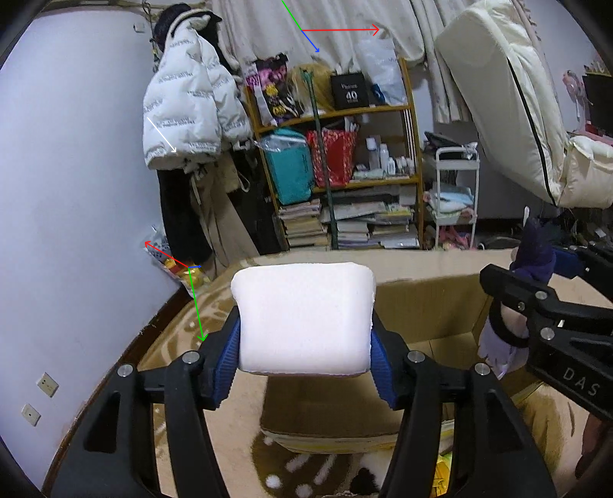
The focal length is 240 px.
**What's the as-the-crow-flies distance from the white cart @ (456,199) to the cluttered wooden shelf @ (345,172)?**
approx. 49.8 cm

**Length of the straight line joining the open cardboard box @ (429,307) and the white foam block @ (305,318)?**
approx. 20.1 cm

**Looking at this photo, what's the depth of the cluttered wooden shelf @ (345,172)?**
approx. 98.5 cm

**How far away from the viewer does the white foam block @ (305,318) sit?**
approx. 9.8 cm

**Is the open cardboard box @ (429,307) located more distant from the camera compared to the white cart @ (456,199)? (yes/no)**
no

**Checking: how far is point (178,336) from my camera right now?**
approx. 37.9 cm

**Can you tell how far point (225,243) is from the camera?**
approx. 112.5 cm

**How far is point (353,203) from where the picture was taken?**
approx. 109.8 cm

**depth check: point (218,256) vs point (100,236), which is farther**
point (218,256)

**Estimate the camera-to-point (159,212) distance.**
approx. 106.3 cm

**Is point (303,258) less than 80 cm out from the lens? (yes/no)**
yes

